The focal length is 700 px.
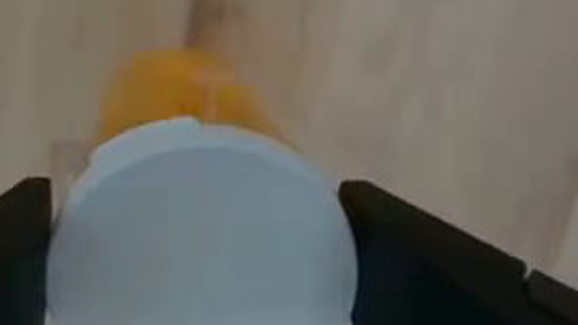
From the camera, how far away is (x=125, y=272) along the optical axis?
0.092 metres

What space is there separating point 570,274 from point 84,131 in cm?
17.1

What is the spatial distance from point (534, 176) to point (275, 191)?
17.3 cm

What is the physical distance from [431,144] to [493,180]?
26 mm

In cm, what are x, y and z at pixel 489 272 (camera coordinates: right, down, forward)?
(2.1, 1.2, 8.2)

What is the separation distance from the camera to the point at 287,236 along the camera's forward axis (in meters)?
0.095

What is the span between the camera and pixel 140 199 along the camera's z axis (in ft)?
0.293

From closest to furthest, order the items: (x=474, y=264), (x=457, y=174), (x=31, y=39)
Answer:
(x=474, y=264)
(x=31, y=39)
(x=457, y=174)

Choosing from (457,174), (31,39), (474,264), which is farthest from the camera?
(457,174)

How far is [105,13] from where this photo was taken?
0.623 feet

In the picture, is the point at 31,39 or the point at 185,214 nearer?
the point at 185,214

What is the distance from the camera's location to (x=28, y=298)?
0.089 meters

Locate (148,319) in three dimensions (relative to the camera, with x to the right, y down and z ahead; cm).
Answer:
(-1.9, 2.1, 9.4)

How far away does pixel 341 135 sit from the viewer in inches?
8.75

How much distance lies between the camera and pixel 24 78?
0.188 metres

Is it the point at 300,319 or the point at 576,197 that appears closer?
the point at 300,319

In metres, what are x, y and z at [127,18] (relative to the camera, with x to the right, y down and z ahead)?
(-0.046, -0.041, 0.192)

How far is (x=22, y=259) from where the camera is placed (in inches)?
3.24

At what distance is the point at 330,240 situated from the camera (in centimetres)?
9.7

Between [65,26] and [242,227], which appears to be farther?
[65,26]

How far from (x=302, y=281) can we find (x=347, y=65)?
12.8cm

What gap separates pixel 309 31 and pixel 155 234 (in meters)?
0.130
